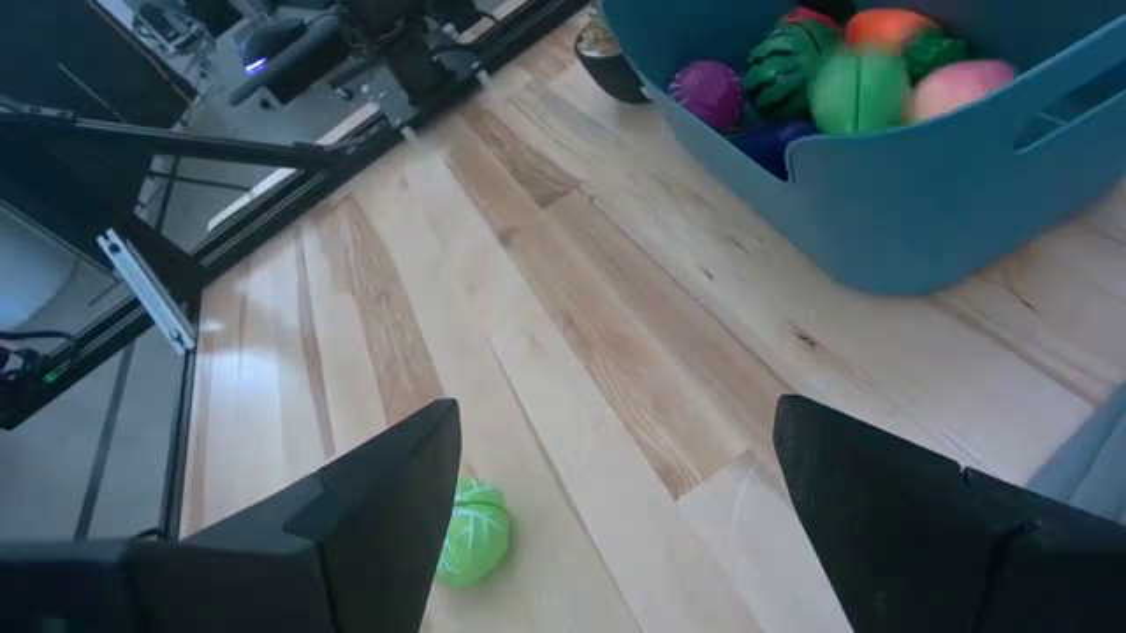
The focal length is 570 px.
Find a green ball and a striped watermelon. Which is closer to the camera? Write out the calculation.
Green ball: pixel (475, 547), depth ~ 26.6 cm
Striped watermelon: pixel (783, 60), depth ~ 34.6 cm
Comparison: 26.6 < 34.6
Closer to the camera: green ball
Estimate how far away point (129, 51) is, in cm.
392.8
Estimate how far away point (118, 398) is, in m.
0.589
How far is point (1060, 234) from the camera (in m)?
0.264
